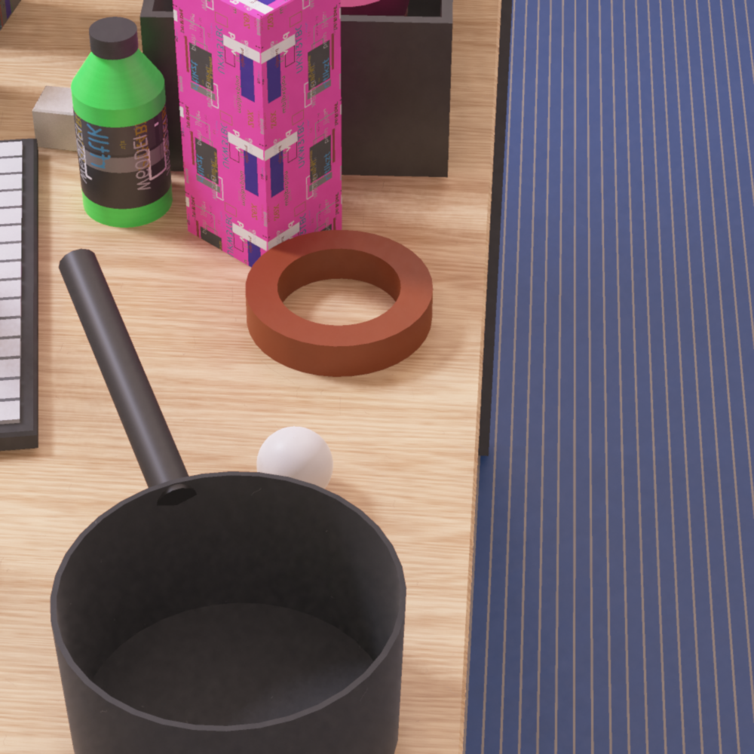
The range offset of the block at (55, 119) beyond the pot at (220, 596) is 0.31 m.
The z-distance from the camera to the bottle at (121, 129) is 1.36 m.
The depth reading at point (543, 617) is 2.25 m.
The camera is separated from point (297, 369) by 1.30 m.
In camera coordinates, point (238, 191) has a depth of 1.34 m.
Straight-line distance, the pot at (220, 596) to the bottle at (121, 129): 0.35 m.
